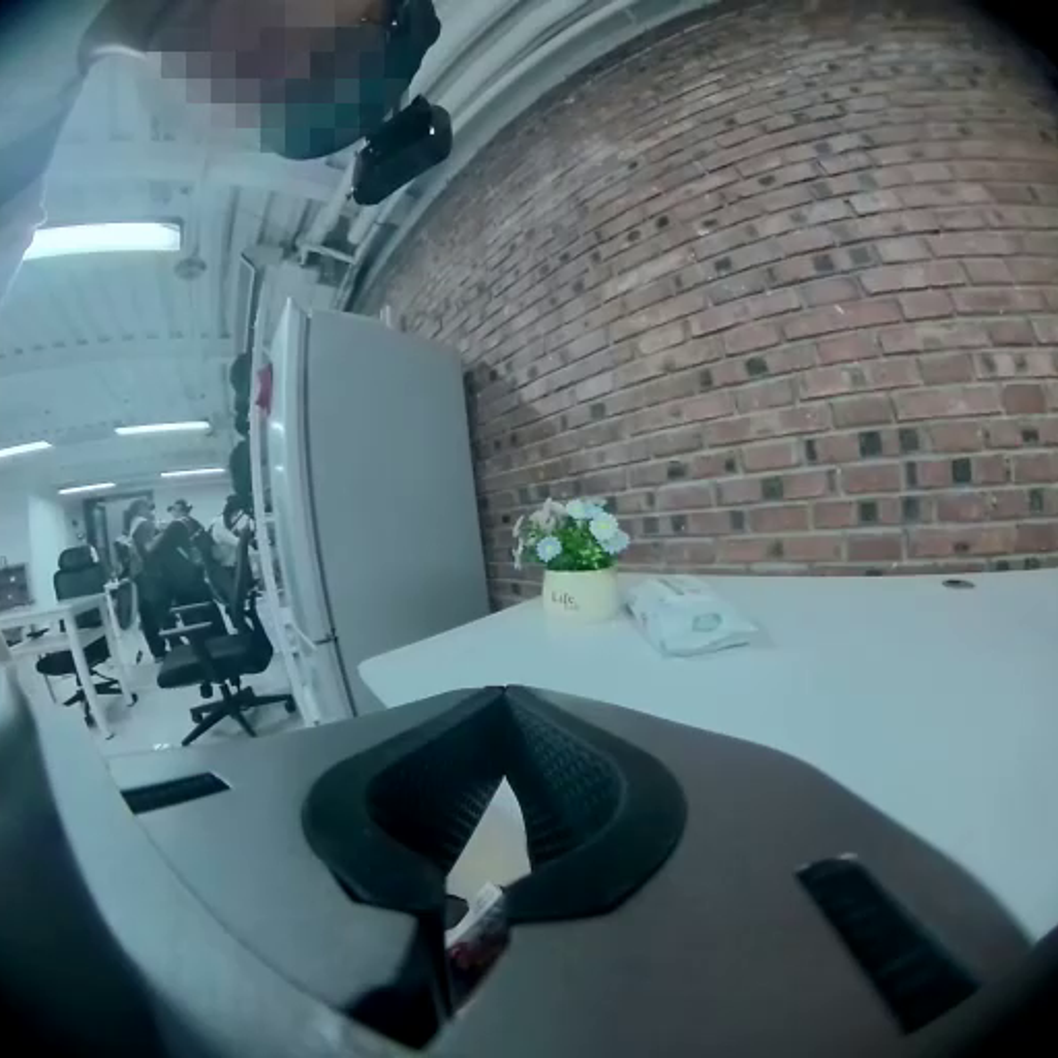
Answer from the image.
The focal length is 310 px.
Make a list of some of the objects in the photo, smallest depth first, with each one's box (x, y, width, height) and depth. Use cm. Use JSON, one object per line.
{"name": "white tissue pack", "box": [626, 577, 132, 80], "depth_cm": 30.4}
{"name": "potted artificial flower", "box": [512, 498, 118, 126], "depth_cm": 42.7}
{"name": "gray refrigerator", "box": [254, 302, 236, 419], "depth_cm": 71.2}

